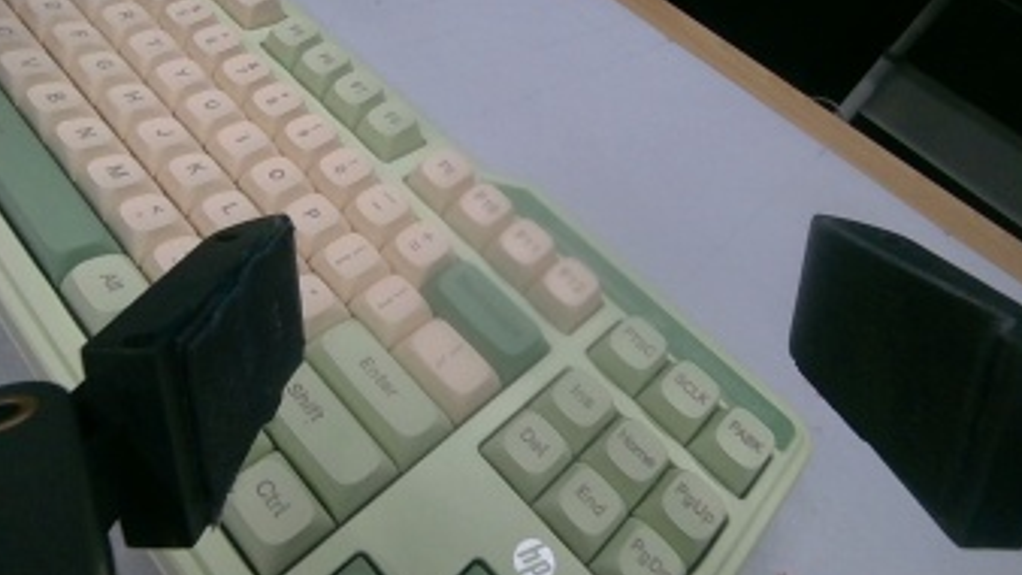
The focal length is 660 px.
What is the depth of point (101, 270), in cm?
16.8
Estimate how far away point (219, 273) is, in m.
0.078
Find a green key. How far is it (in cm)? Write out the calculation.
Location: (467, 301)
Edges: (442, 273), (530, 364)
Size in pixels = √((530 − 442)² + (364 − 273)²) = 127 px
Actual size ≈ 3.6 cm
Distance from the camera = focal length × actual size ÷ size in pixels = 660 × 3.6 ÷ 127 = 18.7 cm
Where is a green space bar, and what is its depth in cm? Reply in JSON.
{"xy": [43, 207], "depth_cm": 17.6}
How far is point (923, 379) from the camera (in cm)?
7.5
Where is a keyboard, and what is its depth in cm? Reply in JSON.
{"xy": [524, 443], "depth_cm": 16.7}
